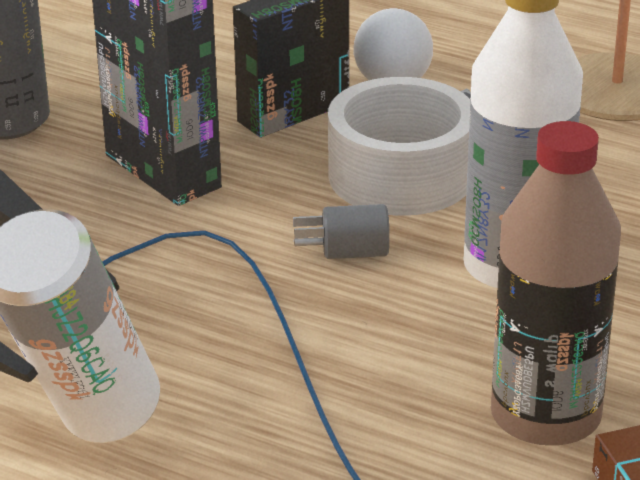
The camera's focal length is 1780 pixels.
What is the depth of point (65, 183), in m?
1.178
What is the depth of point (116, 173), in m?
1.187
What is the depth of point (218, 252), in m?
1.109
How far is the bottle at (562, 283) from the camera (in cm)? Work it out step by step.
Actual span ≈ 6.0 cm
Edges: (498, 279), (615, 287)
Span in the image = √((615 - 498)² + (287 - 279)²) = 117 px
Distance from the camera = focal length · actual span / span in the image = 1780 · 6.0 / 117 = 91.3 cm
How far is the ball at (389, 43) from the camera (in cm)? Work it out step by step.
Actual span ≈ 5.6 cm
Edges: (354, 45), (432, 42)
Span in the image = √((432 - 354)² + (45 - 42)²) = 78 px
Distance from the camera = focal length · actual span / span in the image = 1780 · 5.6 / 78 = 127.8 cm
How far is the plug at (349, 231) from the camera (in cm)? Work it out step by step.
Actual span ≈ 5.8 cm
Edges: (294, 234), (389, 229)
Span in the image = √((389 - 294)² + (234 - 229)²) = 95 px
Distance from the camera = focal length · actual span / span in the image = 1780 · 5.8 / 95 = 108.7 cm
